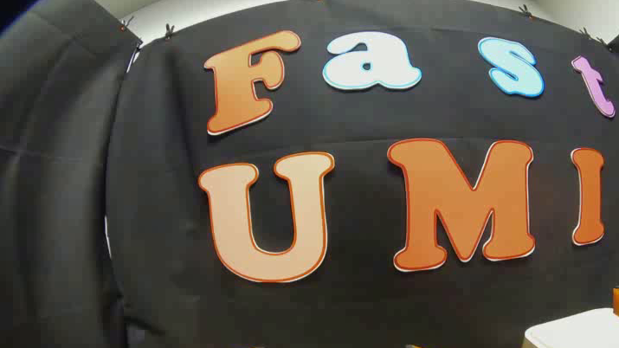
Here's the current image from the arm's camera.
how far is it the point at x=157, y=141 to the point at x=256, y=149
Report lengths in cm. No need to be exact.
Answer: 28 cm
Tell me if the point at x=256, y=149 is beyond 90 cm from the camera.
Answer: no
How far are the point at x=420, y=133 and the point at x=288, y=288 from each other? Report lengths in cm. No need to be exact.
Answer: 49 cm
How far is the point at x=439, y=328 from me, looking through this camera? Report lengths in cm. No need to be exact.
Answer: 49 cm
